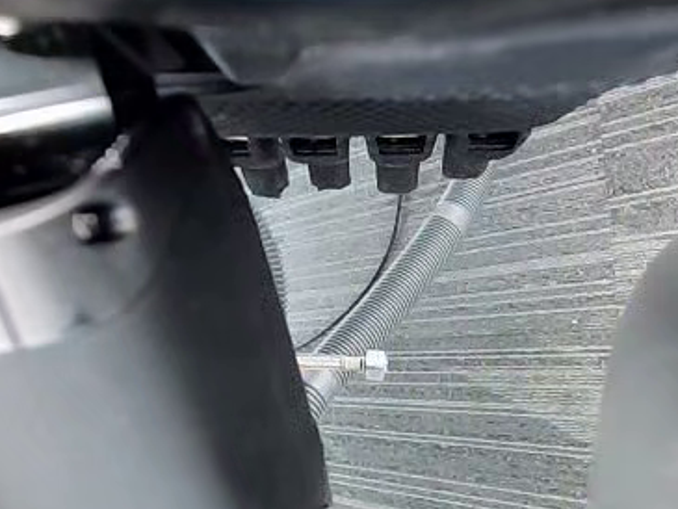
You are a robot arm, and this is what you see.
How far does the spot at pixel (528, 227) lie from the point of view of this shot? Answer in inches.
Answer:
26.5 in.
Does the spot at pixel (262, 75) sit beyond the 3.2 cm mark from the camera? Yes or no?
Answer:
Yes.
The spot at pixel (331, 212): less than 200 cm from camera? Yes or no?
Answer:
Yes.
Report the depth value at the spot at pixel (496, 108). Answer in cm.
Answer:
8.8 cm.
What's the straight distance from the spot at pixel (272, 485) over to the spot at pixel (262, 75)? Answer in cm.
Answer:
4.5 cm.
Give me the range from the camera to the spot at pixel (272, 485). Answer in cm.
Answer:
6.2 cm.
